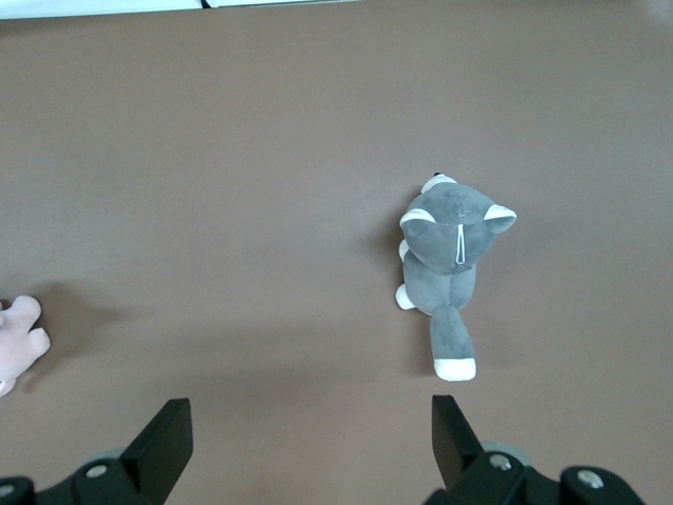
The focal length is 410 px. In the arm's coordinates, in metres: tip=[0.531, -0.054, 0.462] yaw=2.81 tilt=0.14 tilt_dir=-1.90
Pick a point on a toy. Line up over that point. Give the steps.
Toy: at (452, 223)
Spot straight below the gripper: (329, 298)
Offset right in the picture ≈ 0.150 m
Offset up in the picture ≈ 0.100 m
Picture right, in the arm's axes = (cos(yaw), sin(yaw)) = (cos(2.81), sin(2.81)) = (-0.946, 0.326)
Picture up, in the arm's axes = (-sin(yaw), cos(yaw)) = (-0.326, -0.946)
Move = offset right × picture right + offset up × picture up = 0.150 × (-0.946, 0.326) + 0.100 × (-0.326, -0.946) = (-0.174, -0.046) m
New position = tip + move = (0.531, -0.054) + (-0.174, -0.046) = (0.357, -0.100) m
Length of the move = √((-0.174)² + (-0.046)²) = 0.180 m
Already lined up (within 0.02 m)? 0.180 ≥ 0.02, so no
